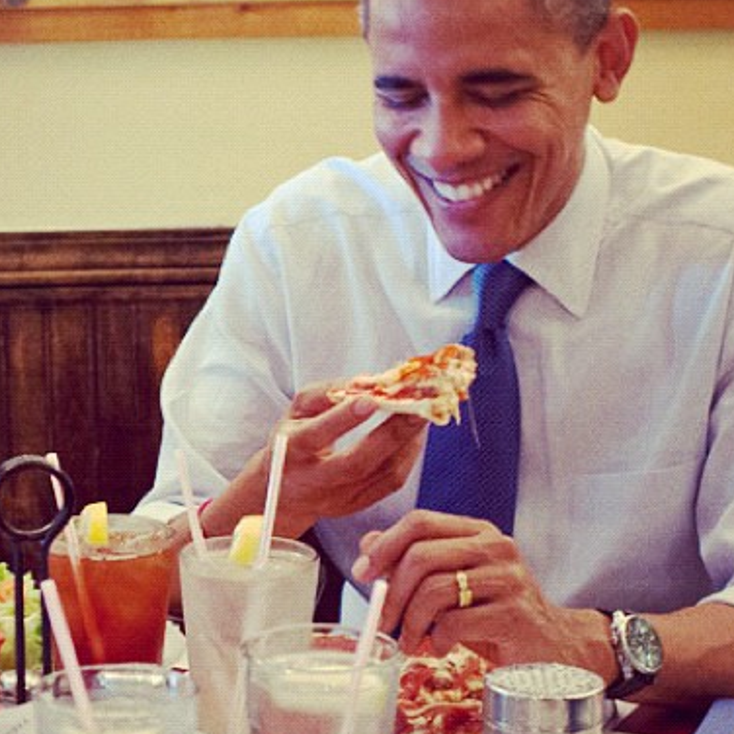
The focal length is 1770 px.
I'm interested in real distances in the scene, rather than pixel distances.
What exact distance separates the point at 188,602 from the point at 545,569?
0.84 metres

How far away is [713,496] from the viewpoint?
7.25 ft

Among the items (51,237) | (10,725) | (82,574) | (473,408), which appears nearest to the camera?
(10,725)

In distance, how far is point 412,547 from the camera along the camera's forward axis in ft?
5.39

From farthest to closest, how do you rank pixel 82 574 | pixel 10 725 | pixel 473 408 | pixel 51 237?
pixel 51 237
pixel 473 408
pixel 82 574
pixel 10 725

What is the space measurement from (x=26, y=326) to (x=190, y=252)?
338 millimetres

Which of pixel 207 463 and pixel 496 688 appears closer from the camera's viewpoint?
pixel 496 688

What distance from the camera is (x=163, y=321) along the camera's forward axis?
10.7 ft

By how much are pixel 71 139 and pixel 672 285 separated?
54.7 inches

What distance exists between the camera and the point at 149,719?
46.0 inches

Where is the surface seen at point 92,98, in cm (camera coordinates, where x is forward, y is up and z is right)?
(325, 49, -50)

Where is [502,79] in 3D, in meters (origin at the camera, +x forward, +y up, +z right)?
(2.09, 0.34, 0.16)

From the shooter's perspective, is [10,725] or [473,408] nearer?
[10,725]

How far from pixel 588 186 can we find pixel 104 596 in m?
0.99

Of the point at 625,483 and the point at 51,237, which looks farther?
the point at 51,237

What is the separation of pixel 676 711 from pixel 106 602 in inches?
22.1

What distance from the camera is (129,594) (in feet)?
5.23

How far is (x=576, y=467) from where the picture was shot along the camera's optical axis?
2.27 m

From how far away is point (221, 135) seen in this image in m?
3.26

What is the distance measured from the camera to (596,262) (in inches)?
90.4

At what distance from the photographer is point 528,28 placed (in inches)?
81.9

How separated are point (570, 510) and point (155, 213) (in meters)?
1.29

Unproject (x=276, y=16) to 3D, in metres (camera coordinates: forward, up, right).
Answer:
(3.18, 0.63, -0.16)
